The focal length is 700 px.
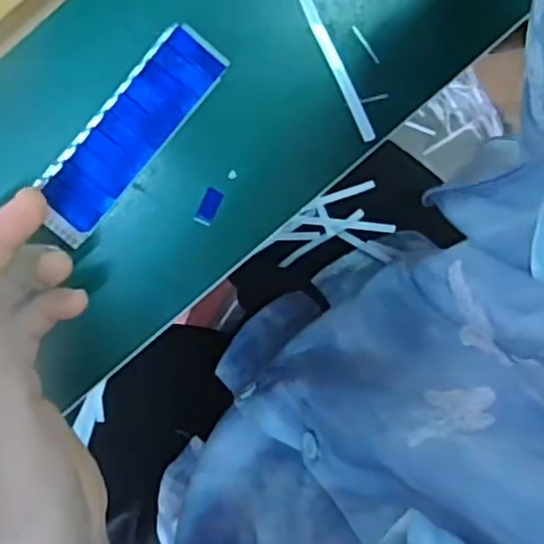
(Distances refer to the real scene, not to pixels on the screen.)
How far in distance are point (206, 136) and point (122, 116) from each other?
1.62 inches

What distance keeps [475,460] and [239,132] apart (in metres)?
0.156

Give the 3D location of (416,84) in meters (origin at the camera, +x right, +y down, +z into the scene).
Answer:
(0.062, -0.082, 0.307)

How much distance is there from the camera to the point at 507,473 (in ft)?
0.781

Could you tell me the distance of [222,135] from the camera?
0.975 ft

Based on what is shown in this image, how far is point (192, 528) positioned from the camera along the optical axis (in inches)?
16.77

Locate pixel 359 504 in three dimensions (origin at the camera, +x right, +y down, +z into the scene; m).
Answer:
(0.035, 0.097, 0.309)

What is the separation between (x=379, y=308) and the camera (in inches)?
13.36

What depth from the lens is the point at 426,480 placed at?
0.866 ft

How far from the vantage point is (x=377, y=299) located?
1.119 ft

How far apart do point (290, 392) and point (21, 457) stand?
15.3cm

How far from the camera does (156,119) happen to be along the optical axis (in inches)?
10.78

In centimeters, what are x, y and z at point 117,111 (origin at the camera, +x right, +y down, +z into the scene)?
(-6.2, -6.4, 26.9)

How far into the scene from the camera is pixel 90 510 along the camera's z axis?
24.7cm

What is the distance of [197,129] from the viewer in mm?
294

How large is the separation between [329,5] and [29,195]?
14.9 centimetres

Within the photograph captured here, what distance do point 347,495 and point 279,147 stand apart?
0.156 meters
